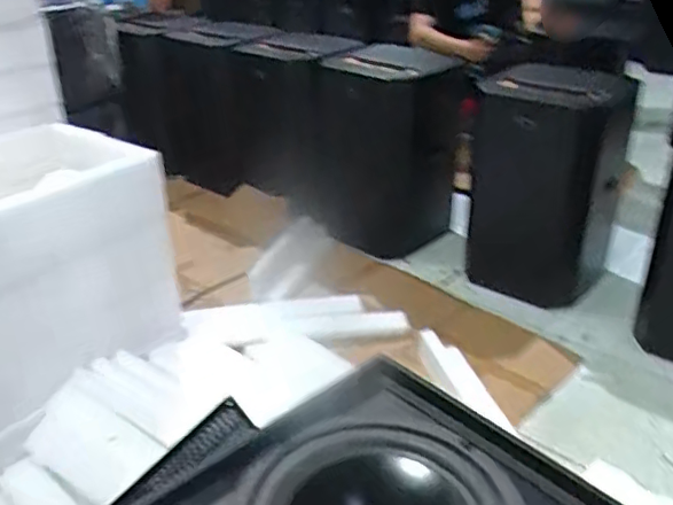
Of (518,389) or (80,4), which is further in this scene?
(80,4)

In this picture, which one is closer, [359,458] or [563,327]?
[359,458]

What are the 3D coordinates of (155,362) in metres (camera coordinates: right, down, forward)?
(-0.404, 0.244, 1.438)

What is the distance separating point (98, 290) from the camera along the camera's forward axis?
1.321 m

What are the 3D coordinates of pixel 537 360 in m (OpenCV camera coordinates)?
(0.511, 0.276, 1.645)

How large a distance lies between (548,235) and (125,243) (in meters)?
1.168

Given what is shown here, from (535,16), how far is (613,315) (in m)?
1.298

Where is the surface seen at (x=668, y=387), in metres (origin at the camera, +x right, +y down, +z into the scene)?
(0.789, 0.320, 1.534)

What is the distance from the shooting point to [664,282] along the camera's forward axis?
61.44 inches

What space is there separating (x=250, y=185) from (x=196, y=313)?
885 mm

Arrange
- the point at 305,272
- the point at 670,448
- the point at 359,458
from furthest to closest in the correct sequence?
the point at 305,272 > the point at 670,448 > the point at 359,458

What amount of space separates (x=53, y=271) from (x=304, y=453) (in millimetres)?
934

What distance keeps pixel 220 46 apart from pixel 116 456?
1531 mm

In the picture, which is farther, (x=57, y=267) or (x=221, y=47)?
(x=221, y=47)

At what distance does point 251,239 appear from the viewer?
8.126 ft

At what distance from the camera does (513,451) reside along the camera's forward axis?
49.3 centimetres

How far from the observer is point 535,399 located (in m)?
1.564

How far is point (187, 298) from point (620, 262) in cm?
137.6

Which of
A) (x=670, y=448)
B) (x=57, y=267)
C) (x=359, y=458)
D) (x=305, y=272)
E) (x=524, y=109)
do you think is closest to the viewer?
(x=359, y=458)

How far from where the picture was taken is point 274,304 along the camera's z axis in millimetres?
1794

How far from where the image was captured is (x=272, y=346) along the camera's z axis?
1.694 meters

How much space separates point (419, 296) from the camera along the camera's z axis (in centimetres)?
186.8

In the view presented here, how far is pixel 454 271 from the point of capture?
6.518 feet
